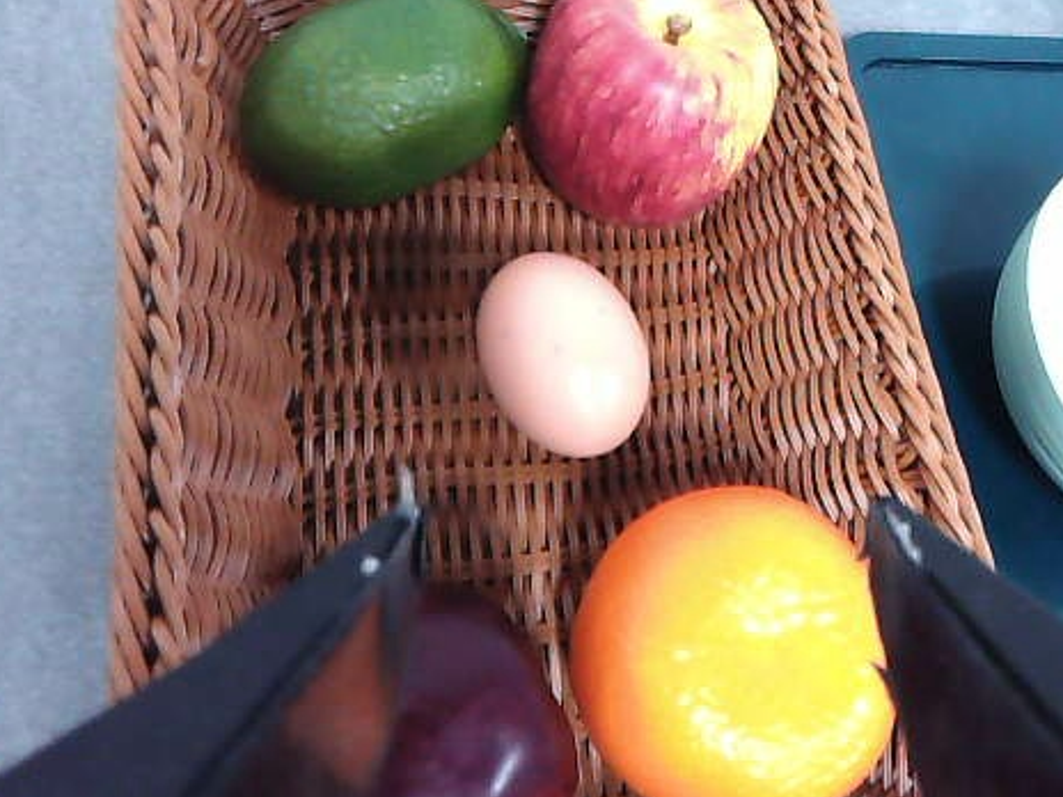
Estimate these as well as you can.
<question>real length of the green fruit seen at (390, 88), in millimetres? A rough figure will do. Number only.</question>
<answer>80</answer>
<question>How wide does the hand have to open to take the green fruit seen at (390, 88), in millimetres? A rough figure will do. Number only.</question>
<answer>52</answer>
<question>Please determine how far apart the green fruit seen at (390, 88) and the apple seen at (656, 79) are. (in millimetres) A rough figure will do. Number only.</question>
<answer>69</answer>
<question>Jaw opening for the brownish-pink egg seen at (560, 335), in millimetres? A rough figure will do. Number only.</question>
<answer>43</answer>
